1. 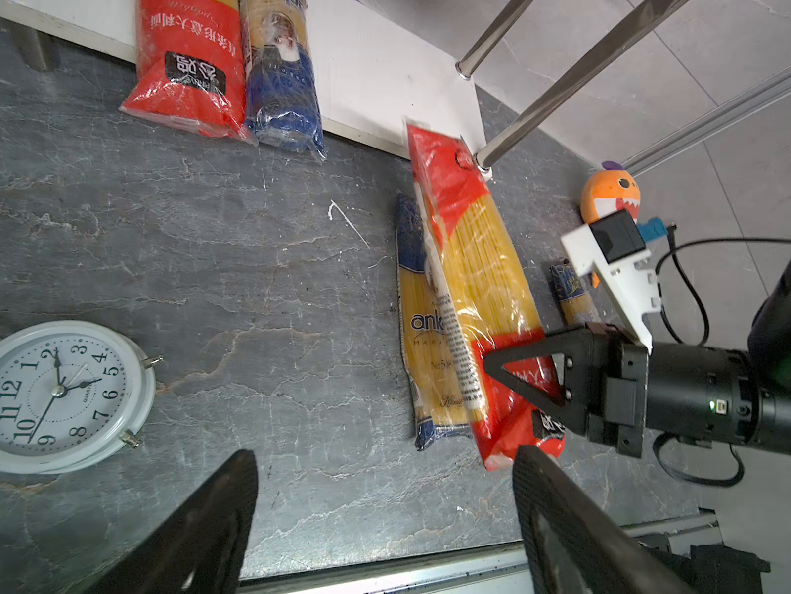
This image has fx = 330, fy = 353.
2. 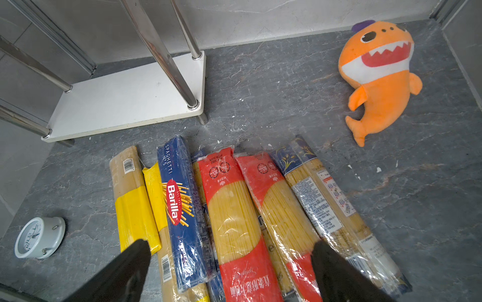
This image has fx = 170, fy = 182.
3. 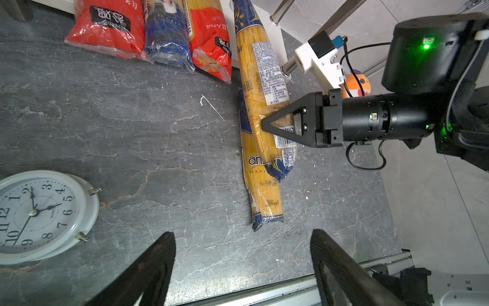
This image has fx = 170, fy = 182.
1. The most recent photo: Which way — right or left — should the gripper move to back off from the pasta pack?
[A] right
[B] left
B
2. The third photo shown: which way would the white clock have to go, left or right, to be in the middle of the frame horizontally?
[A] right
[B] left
A
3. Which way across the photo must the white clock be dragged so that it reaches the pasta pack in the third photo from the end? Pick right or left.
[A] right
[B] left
A
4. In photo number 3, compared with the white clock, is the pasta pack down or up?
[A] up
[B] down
A
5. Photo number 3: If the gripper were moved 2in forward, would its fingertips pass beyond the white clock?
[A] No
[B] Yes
A
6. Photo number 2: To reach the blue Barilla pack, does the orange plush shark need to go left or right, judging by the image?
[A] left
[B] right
A
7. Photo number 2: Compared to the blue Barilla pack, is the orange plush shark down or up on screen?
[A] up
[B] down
A
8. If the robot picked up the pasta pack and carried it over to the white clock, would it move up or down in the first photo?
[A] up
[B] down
B
